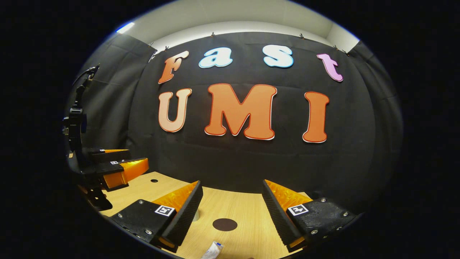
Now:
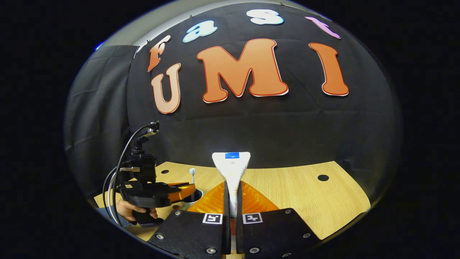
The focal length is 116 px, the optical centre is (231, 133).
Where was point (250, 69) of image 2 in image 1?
[248, 114]
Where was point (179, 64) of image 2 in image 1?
[190, 89]
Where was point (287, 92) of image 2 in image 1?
[273, 138]
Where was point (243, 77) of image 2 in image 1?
[241, 120]
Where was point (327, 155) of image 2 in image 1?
[298, 187]
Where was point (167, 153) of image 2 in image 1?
[158, 165]
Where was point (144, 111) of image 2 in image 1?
[145, 121]
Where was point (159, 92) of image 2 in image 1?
[165, 109]
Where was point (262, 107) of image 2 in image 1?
[250, 146]
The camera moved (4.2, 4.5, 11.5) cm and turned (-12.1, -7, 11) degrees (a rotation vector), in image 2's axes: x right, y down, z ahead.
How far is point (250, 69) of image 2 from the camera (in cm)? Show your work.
Match in image 1: (248, 114)
Lens distortion: too large to triangulate
Estimated depth ≈ 37.4 cm
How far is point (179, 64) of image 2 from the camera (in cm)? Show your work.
Match in image 1: (190, 89)
Lens distortion: too large to triangulate
Estimated depth ≈ 46.3 cm
